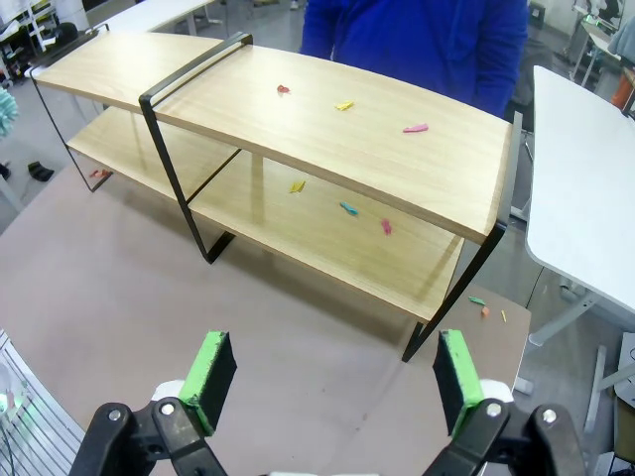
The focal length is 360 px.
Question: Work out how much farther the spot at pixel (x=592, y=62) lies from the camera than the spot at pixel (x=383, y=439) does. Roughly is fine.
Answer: Depth difference is 80 in.

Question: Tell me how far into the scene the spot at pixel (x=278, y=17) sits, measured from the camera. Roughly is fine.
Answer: I'd estimate 132 in.

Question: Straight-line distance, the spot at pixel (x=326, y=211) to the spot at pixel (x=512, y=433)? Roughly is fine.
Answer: Roughly 18 in.

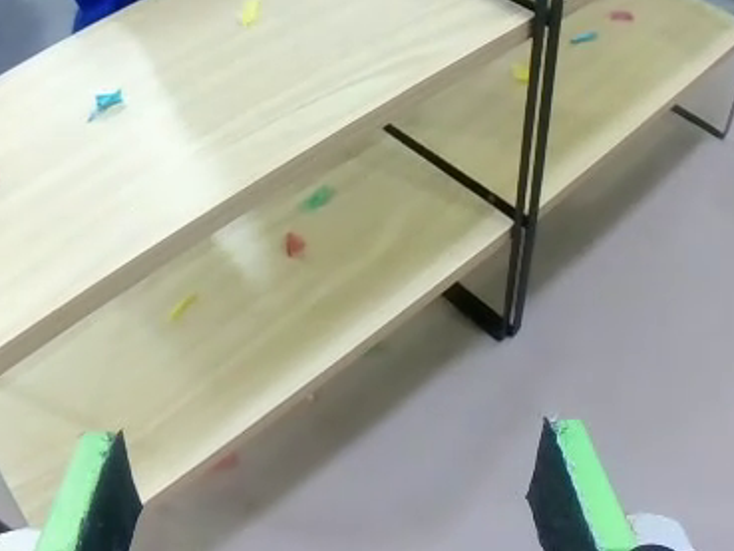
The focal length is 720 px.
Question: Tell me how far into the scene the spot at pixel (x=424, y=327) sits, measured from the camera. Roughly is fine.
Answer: I'd estimate 26 in.

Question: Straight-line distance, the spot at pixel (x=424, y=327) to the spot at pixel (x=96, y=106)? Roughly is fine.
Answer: Roughly 15 in.

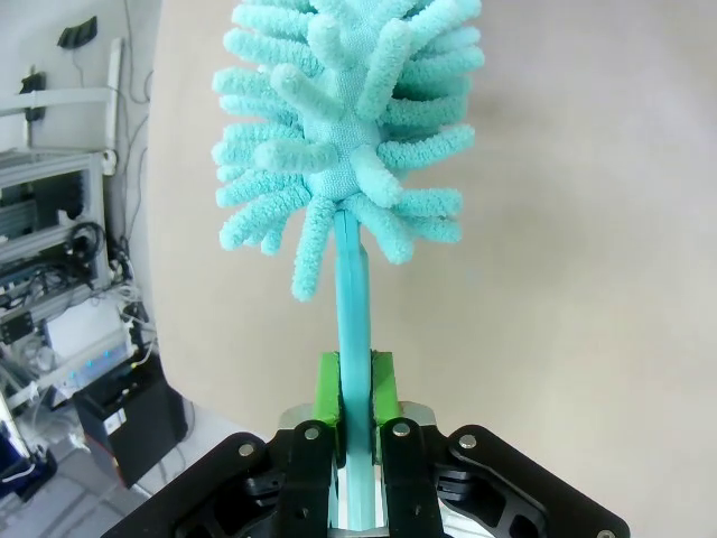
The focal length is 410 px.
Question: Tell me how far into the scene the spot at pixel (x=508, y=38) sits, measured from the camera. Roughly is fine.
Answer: I'd estimate 7 in.

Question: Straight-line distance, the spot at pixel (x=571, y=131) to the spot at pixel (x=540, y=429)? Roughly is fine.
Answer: Roughly 8 in.

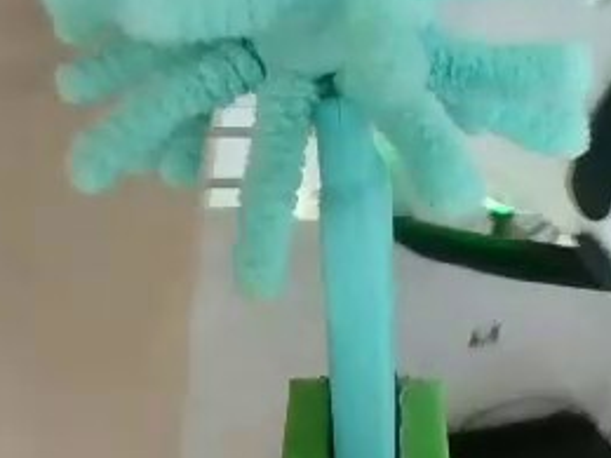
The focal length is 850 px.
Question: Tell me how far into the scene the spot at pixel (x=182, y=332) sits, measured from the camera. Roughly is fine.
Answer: I'd estimate 12 in.

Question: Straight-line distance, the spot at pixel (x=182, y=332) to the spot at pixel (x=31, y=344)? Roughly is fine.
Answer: Roughly 2 in.

